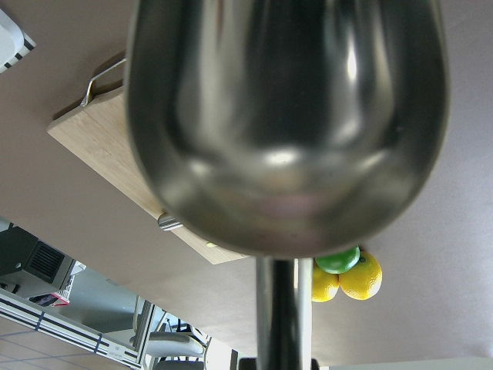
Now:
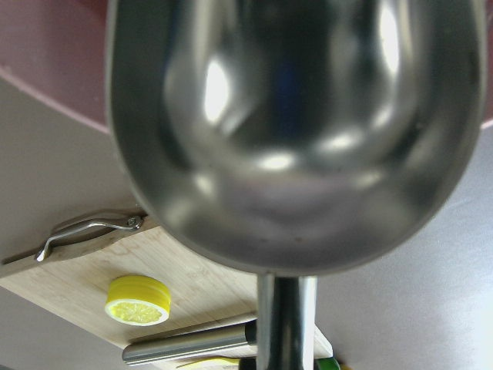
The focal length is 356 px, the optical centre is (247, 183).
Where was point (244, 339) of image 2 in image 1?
hidden
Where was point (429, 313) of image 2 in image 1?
[445, 181]
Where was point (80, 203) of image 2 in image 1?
[115, 40]
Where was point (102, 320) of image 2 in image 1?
[139, 182]
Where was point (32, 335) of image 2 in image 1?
[81, 213]
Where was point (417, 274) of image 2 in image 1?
hidden
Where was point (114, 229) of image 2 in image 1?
hidden
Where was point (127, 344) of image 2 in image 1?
[160, 213]
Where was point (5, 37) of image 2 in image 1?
out of view
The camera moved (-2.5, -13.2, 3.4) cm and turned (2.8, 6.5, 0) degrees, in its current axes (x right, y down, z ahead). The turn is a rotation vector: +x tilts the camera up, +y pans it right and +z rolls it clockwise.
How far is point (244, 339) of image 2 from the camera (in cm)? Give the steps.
Match in image 1: hidden, so can't triangulate
Depth ~ 37.4 cm
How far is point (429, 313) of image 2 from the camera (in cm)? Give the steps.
Match in image 1: (445, 181)
Lens distortion: small
Without the rotation = (445, 181) rotated by (-2.8, -6.5, 0) degrees = (395, 198)
Disparity in y = 198 - 313 = -115 px
Pixels from centre = 198 - 183 = 15 px
Depth = (focal length * move down - pixels from centre * move ahead) / disparity = (356 * (-13.2) - 15 * 3.4) / (-115) = (-4699.2 - 51) / (-115) = -4750.2 / (-115) = 41.3 cm
